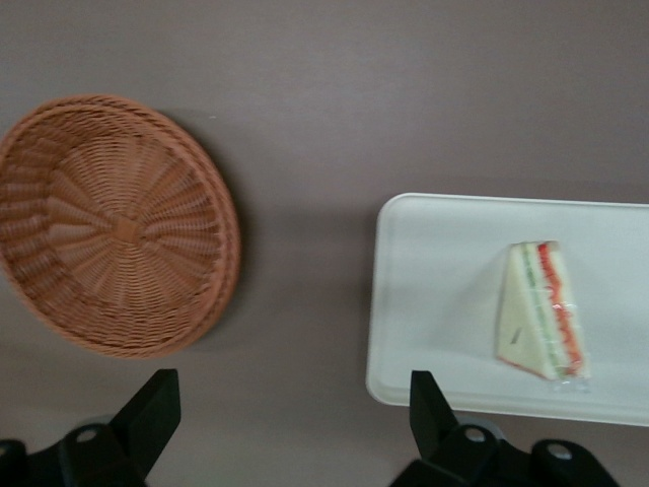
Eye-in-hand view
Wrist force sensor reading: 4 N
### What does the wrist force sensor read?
4 N

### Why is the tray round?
The white tray isn't round; it's rectangular with rounded corners.

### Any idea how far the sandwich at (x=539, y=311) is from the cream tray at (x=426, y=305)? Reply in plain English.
About 12.1 centimeters apart.

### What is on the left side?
It is a round, brown wicker basket.

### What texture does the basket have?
A woven wicker texture

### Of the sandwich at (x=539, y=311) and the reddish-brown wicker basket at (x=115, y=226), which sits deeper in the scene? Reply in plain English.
My answer is the reddish-brown wicker basket.

